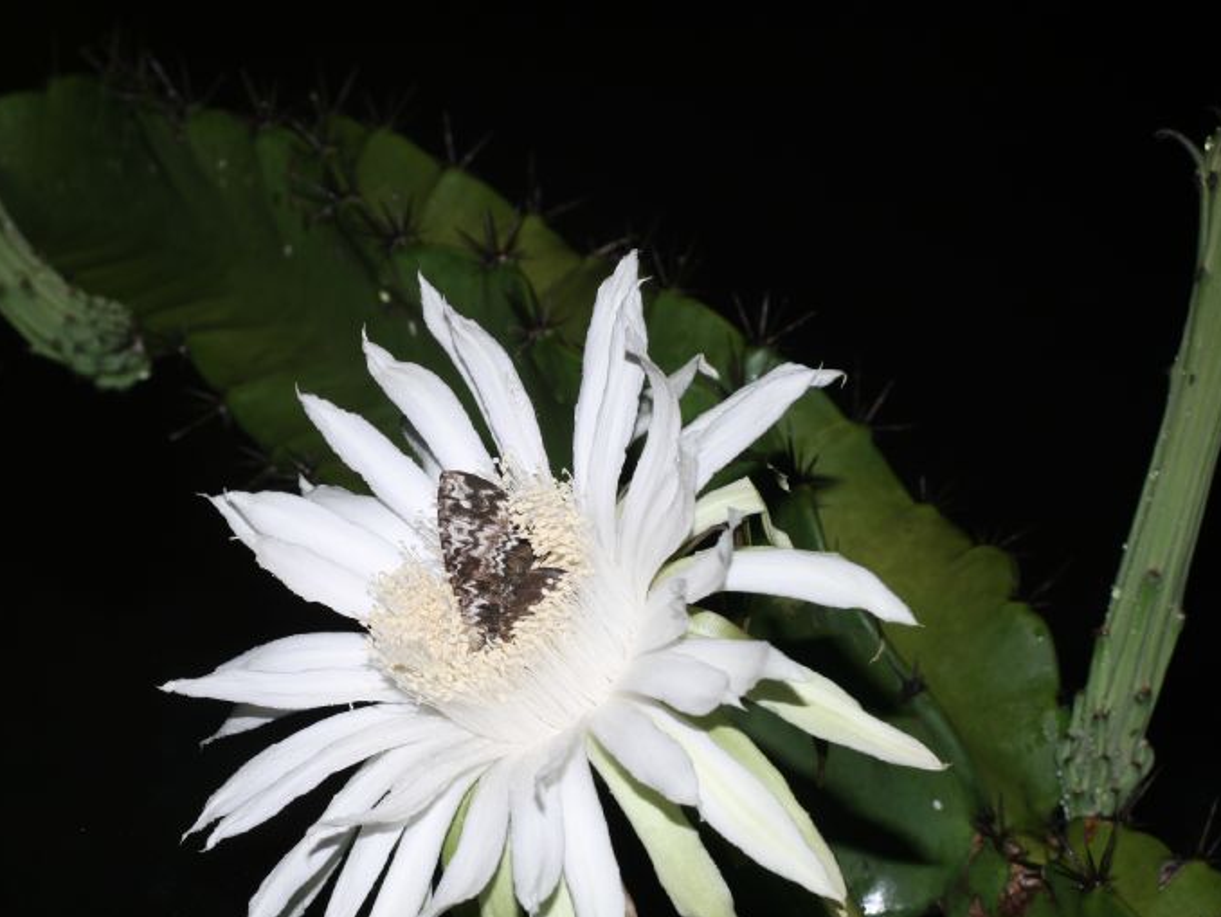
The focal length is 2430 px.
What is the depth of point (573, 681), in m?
0.382
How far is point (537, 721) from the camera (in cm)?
38.0
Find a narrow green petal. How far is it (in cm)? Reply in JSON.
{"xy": [681, 863], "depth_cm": 35.3}
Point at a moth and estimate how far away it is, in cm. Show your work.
Pixel: (488, 557)
Edges: (454, 471), (510, 638)
Apparent size = sqrt((510 - 454)^2 + (638 - 471)^2) = 176 px
Actual size ≈ 2.8 cm
Depth = focal length * actual size / apparent size = 2430 * 2.8 / 176 = 38.7 cm
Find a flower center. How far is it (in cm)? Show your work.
Pixel: (506, 613)
Edges: (496, 483), (517, 743)
Apparent size = sqrt((517 - 496)^2 + (743 - 483)^2) = 261 px
Actual size ≈ 4.1 cm
Depth = focal length * actual size / apparent size = 2430 * 4.1 / 261 = 38.2 cm
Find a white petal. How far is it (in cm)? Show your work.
Pixel: (607, 397)
Edges: (604, 548), (625, 256)
Apparent size = sqrt((625 - 604)^2 + (548 - 256)^2) = 293 px
Actual size ≈ 4.6 cm
Depth = focal length * actual size / apparent size = 2430 * 4.6 / 293 = 38.2 cm
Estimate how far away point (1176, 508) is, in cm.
40.6
